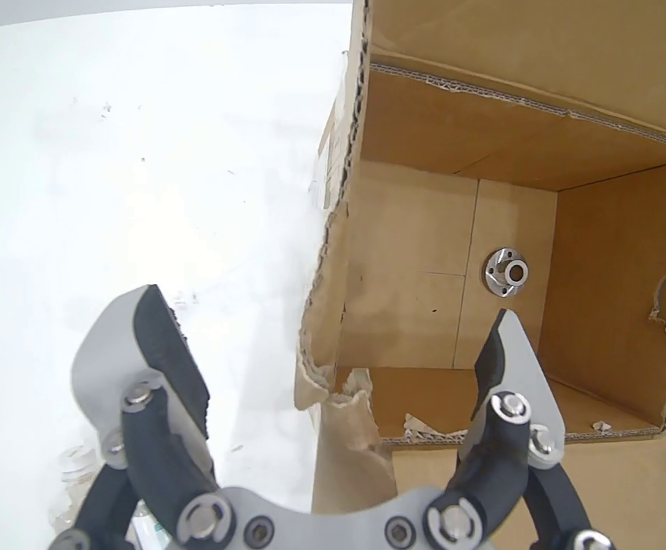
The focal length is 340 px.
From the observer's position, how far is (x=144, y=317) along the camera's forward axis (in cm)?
9.7

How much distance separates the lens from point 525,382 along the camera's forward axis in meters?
0.09

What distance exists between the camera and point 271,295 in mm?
348

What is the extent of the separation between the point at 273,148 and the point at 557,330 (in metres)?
0.36

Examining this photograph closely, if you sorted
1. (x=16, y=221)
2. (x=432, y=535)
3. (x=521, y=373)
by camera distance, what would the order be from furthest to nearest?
(x=16, y=221), (x=521, y=373), (x=432, y=535)

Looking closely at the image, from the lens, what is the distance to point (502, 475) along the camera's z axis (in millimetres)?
65

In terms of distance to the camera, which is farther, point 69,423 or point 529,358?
point 69,423

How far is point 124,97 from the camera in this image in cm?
31.8

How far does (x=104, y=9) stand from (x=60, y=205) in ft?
0.64

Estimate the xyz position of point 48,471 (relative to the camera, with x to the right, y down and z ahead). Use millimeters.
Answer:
(-293, 200, 309)

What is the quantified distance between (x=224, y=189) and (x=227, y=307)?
11.8cm

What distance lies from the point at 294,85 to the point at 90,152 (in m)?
0.21

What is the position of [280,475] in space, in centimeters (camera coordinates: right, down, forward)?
(-6.0, 22.5, 35.5)

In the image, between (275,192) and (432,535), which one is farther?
(275,192)

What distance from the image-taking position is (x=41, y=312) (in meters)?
0.30

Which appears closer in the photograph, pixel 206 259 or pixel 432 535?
pixel 432 535

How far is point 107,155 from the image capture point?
0.32 meters

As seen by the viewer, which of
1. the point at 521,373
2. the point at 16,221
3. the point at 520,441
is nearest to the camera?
the point at 520,441

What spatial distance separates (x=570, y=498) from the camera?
0.07 m

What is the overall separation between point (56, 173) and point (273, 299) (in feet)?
0.78

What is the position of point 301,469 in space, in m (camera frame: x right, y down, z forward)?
(-0.036, 0.220, 0.359)

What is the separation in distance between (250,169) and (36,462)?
0.37 m

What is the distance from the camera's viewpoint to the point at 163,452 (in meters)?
0.07
